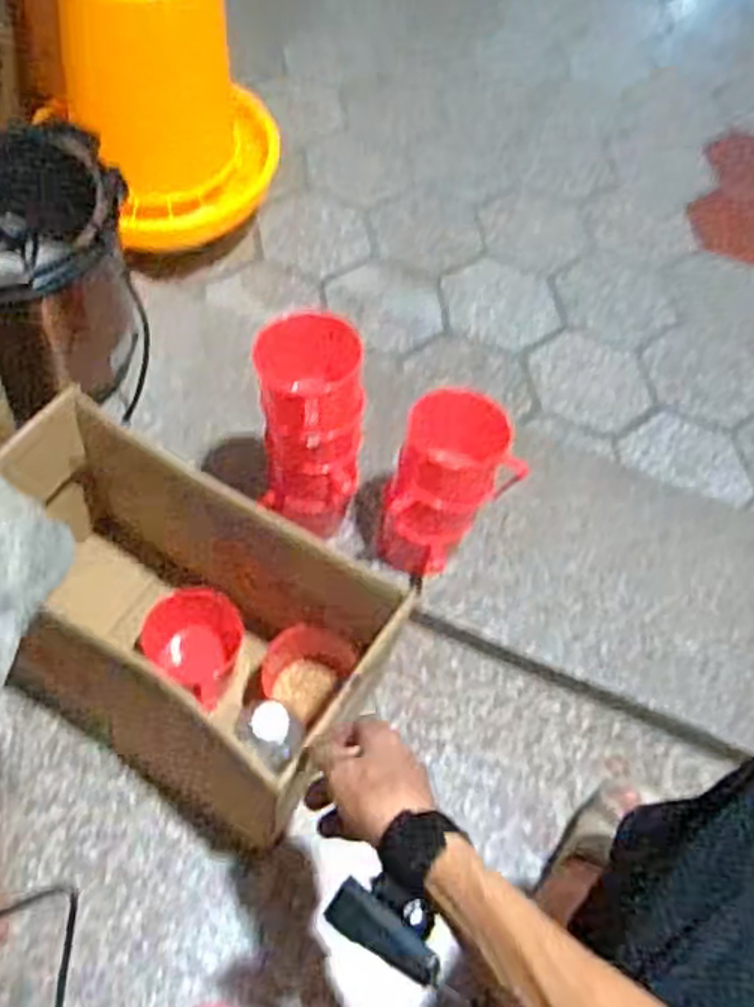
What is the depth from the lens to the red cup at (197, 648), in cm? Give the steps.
Opposite edges: (151, 607), (233, 677)
Physical size across the line of sight ≈ 11.4 cm
Size in the image = √((233 - 151)² + (677 - 607)²) = 108 px
Focal length ≈ 870 px
Distance = focal length · physical size / size in the image = 870 · 11.4 / 108 = 91.8 cm
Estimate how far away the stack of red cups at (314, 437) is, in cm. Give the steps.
Opposite edges: (307, 309), (314, 534)
Physical size across the line of sight ≈ 22.9 cm
Size in the image = √((314 - 307)² + (534 - 309)²) = 225 px
Distance = focal length · physical size / size in the image = 870 · 22.9 / 225 = 88.5 cm
